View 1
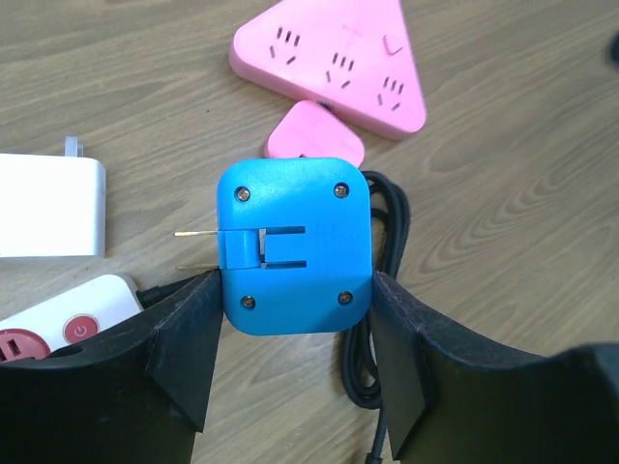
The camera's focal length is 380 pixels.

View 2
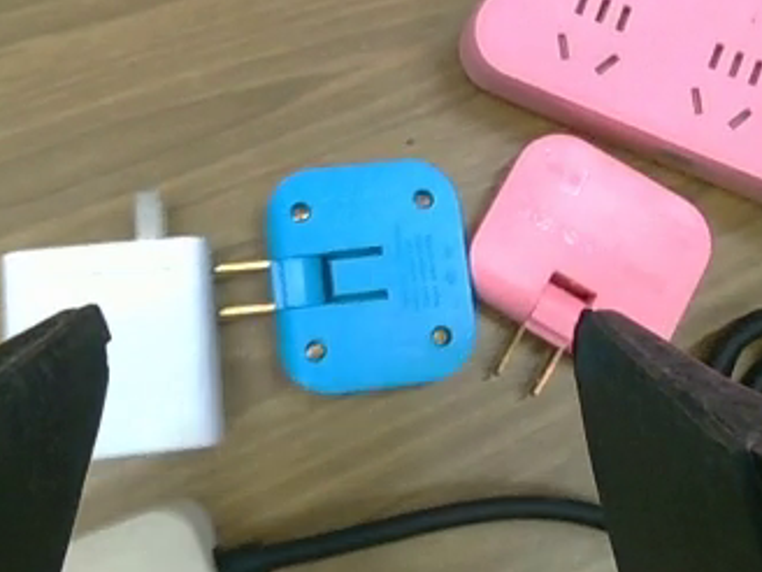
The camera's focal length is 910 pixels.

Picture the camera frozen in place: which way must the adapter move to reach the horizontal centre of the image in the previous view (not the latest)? Right.
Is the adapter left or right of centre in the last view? Right.
